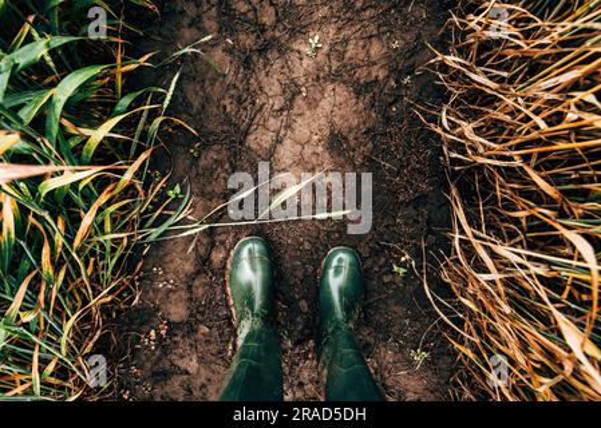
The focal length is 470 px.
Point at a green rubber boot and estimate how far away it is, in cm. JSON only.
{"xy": [253, 325], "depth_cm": 90.8}
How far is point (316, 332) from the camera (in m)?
0.981
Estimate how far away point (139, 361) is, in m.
0.980
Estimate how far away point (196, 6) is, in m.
0.978
